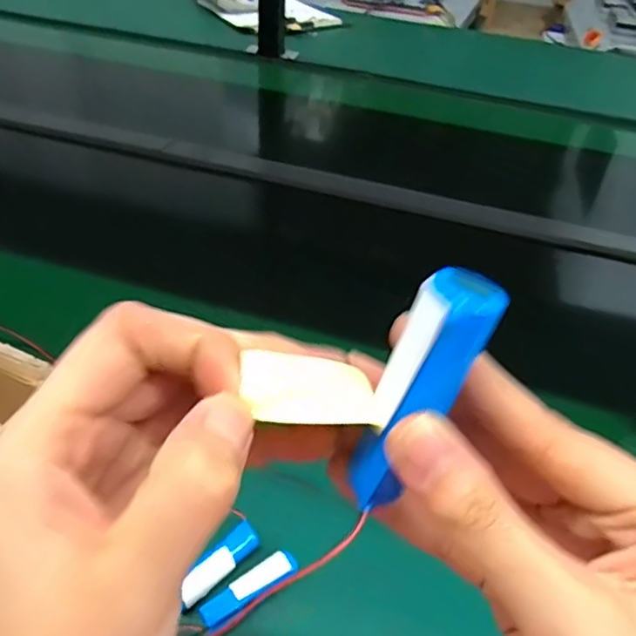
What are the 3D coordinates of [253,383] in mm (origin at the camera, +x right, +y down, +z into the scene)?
(-17, 17, 159)

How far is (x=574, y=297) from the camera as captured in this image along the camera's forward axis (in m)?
1.918

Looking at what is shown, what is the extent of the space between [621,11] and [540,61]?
29.3cm

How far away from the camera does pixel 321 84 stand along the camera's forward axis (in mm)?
1866

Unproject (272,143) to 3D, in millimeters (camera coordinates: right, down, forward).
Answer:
(-104, -396, 1361)

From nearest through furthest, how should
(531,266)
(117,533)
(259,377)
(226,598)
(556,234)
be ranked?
(117,533)
(259,377)
(226,598)
(556,234)
(531,266)

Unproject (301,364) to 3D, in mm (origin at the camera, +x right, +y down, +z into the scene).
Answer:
(-5, 13, 164)

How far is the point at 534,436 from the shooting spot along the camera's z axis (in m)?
0.154

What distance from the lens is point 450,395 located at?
15.6cm

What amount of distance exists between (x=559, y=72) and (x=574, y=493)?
65.45 inches

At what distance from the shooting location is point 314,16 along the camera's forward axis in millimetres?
1362

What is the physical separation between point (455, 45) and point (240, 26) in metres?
0.567

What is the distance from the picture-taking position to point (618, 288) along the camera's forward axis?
1869 mm

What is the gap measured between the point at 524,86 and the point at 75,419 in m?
1.679

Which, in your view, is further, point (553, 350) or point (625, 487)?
point (553, 350)

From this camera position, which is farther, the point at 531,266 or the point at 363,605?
the point at 531,266

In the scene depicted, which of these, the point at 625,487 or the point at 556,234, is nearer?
the point at 625,487

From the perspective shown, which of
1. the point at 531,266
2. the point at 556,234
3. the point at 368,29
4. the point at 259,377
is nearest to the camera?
the point at 259,377

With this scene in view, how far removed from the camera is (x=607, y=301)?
1.879 m

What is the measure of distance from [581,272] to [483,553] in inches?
77.25

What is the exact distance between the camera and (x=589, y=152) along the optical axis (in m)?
2.103

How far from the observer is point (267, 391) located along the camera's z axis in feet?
0.522

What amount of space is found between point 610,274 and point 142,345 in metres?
1.971
